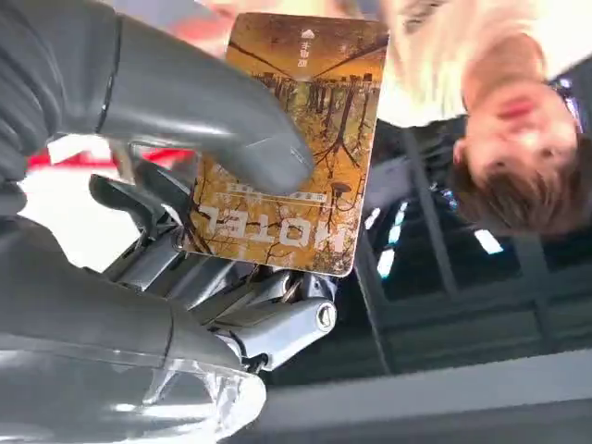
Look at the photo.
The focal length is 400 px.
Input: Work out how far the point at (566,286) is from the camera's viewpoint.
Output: approximately 256cm
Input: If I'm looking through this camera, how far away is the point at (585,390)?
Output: approximately 240cm
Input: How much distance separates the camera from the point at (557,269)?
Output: approximately 257cm
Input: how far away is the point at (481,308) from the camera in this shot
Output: approximately 270cm
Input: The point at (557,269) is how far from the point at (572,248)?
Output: approximately 16cm
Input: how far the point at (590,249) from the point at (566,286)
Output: approximately 28cm
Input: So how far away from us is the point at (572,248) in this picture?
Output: approximately 255cm
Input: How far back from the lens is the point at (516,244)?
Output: approximately 264cm
